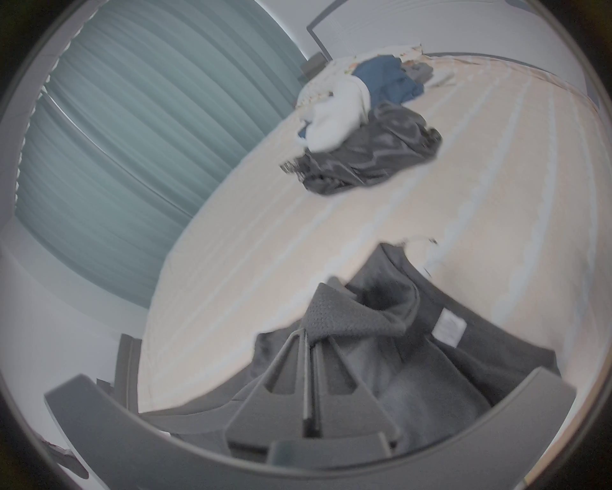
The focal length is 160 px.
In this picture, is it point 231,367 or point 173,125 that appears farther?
point 173,125

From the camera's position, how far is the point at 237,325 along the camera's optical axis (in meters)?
0.240

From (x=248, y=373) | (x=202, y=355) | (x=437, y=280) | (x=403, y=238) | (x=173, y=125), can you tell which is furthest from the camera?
(x=173, y=125)

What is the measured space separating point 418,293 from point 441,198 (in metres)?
0.111

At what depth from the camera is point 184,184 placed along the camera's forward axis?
3.855ft

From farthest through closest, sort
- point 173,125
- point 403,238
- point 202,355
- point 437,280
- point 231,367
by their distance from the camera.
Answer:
point 173,125, point 202,355, point 231,367, point 403,238, point 437,280

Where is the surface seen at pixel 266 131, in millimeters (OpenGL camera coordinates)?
(-341, 980, -1230)

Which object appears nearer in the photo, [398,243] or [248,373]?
[398,243]

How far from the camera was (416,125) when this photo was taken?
6.22 inches

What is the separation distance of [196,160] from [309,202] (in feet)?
4.556

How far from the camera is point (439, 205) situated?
0.480 feet

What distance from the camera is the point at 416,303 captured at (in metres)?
0.119

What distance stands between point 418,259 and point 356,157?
0.161m

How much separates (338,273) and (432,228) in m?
0.112

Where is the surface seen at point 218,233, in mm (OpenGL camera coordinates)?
(-293, 41, -514)

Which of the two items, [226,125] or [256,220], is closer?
[256,220]

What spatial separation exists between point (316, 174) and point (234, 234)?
0.283 meters

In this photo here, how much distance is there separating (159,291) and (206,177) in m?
0.971

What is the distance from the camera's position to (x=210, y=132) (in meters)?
1.052

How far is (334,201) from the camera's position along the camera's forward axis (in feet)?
0.810

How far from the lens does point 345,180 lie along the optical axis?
0.752 ft

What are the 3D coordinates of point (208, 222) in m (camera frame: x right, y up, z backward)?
(-0.454, 0.105, -0.701)

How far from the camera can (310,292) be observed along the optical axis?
20.0 centimetres
